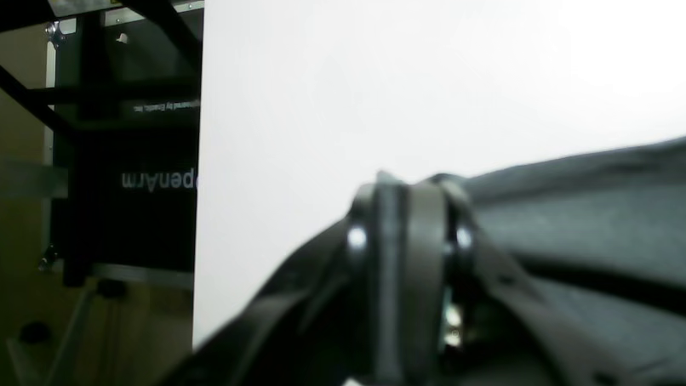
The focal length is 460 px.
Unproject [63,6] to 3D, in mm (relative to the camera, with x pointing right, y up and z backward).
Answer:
(-236, 158, -447)

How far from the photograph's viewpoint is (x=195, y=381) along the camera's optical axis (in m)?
0.061

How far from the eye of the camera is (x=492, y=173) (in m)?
0.189

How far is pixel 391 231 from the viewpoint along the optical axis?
0.307 ft

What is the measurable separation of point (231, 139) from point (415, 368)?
0.206 metres

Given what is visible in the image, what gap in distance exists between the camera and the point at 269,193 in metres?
0.256

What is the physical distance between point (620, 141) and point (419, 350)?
0.130 metres

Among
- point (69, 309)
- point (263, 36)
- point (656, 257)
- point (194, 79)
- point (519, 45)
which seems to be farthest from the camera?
point (69, 309)

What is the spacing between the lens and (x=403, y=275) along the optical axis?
9.2 cm

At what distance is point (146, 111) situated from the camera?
0.993 metres

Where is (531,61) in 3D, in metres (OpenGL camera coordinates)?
(0.079, 0.055, -0.190)

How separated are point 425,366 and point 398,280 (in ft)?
0.065

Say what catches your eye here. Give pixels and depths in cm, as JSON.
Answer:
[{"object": "black case", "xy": [131, 158], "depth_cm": 102.0}]

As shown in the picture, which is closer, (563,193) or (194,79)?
(563,193)

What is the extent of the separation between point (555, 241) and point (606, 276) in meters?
0.021

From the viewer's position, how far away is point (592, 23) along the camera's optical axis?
17.8 cm

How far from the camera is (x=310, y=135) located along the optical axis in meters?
0.245

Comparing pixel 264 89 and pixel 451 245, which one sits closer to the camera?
pixel 451 245
